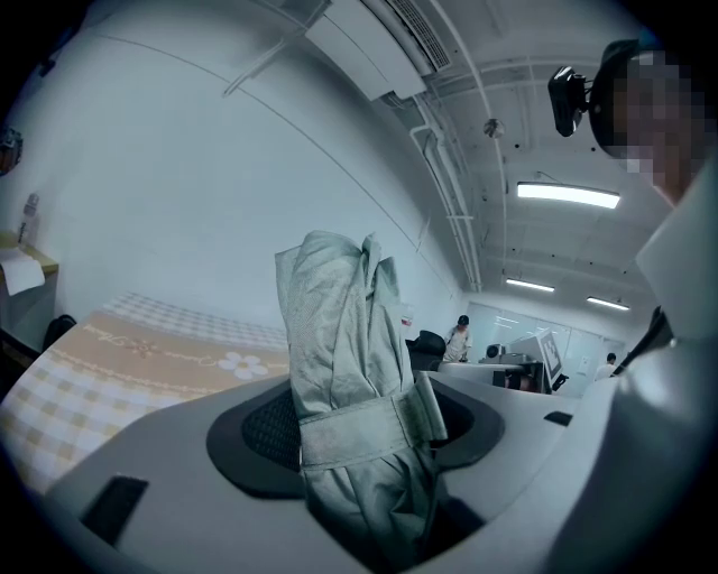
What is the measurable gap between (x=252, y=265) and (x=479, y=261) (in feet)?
15.092

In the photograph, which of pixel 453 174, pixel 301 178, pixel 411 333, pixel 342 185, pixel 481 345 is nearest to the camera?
pixel 301 178

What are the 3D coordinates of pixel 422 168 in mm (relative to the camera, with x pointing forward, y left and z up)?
(2137, -956, 1780)

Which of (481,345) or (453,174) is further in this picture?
(481,345)

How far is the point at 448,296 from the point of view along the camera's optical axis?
12.305ft

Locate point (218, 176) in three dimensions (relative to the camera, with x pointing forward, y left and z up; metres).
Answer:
(0.702, 0.805, 0.640)

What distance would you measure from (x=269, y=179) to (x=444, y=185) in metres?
1.868

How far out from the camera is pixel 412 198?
2.067 m

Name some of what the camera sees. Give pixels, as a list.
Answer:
- umbrella (348, 346)

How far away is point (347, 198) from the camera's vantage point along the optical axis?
136.2 cm

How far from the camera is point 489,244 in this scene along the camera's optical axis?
3.656 m

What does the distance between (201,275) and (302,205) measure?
2.607 ft

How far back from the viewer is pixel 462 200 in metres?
1.785

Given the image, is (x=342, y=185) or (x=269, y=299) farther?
(x=342, y=185)

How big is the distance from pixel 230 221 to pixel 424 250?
8.089 feet

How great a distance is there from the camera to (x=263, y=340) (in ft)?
2.676

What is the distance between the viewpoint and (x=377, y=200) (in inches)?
63.73

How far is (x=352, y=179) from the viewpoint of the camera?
1359 millimetres
